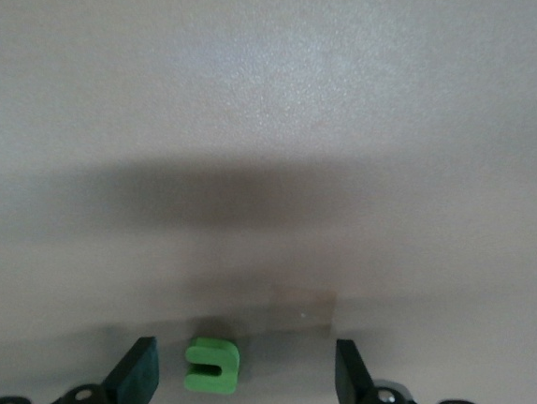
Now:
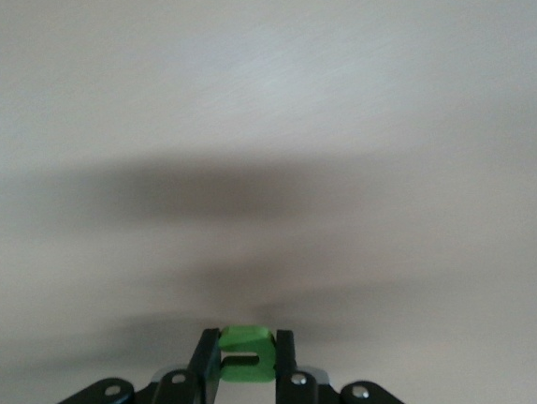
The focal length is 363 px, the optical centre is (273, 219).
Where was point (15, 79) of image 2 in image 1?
[77, 10]
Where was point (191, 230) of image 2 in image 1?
[261, 184]
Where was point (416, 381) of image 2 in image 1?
[501, 362]
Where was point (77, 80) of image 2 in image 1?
[144, 11]
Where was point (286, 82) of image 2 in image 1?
[377, 17]
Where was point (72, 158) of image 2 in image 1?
[135, 101]
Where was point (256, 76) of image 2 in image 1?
[344, 9]
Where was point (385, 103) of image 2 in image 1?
[488, 42]
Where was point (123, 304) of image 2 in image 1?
[183, 266]
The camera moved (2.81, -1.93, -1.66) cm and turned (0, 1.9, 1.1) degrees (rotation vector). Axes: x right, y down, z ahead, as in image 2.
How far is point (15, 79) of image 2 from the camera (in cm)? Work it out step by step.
Same point in image 1: (77, 10)
Lens distortion: small
Corrected for the turn = (77, 10) rotated by (0, -1.9, -1.1) degrees = (57, 10)
Disparity in y = 10 - 79 = -69 px
Pixels from centre = 10 - 219 = -209 px
Depth = (focal length * move down - pixels from centre * move ahead) / disparity = (363 * (-1.93) - (-209) * (-1.66)) / (-69) = (-700.59 - 346.94) / (-69) = -1047.53 / (-69) = 15.2 cm
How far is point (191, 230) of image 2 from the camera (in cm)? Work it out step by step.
Same point in image 1: (261, 184)
Lens distortion: small
Corrected for the turn = (261, 184) rotated by (0, -1.9, -1.1) degrees = (248, 184)
Disparity in x = 248 - 191 = 57 px
Pixels from centre = 248 - 273 = -25 px
Depth = (focal length * move right - pixels from centre * move ahead) / disparity = (363 * 2.81 - (-25) * (-1.66)) / 57 = (1020.03 - 41.5) / 57 = 978.53 / 57 = 17.2 cm
